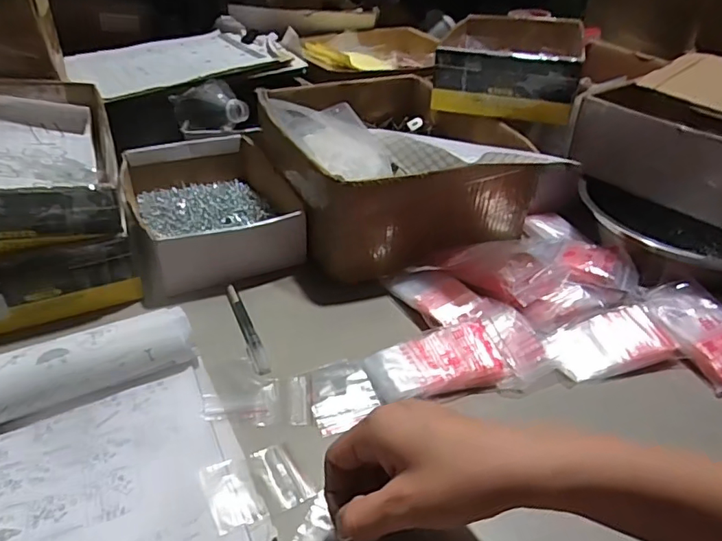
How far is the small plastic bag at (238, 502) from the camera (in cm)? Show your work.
Edges: (221, 462), (245, 526)
Physical size parallel to the image plane ≈ 4.6 cm
Size in pixels = √((245 - 221)² + (526 - 462)²) = 68 px
Focal length ≈ 520 px
Depth = focal length × physical size / size in pixels = 520 × 4.6 / 68 = 35.2 cm
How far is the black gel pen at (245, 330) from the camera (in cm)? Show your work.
Edges: (232, 284), (264, 375)
Physical size parallel to the image plane ≈ 9.0 cm
Size in pixels = √((264 - 232)² + (375 - 284)²) = 96 px
Depth = focal length × physical size / size in pixels = 520 × 9.0 / 96 = 48.8 cm
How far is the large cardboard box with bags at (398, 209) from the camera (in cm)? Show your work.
Edges: (274, 166), (544, 166)
Physical size parallel to the image plane ≈ 34.4 cm
Size in pixels = 544 - 274 = 270 px
Depth = focal length × physical size / size in pixels = 520 × 34.4 / 270 = 66.3 cm
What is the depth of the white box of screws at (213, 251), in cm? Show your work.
Edges: (128, 235), (301, 201)
Physical size parallel to the image plane ≈ 21.4 cm
Size in pixels = √((301 - 128)² + (235 - 201)²) = 176 px
Depth = focal length × physical size / size in pixels = 520 × 21.4 / 176 = 63.2 cm
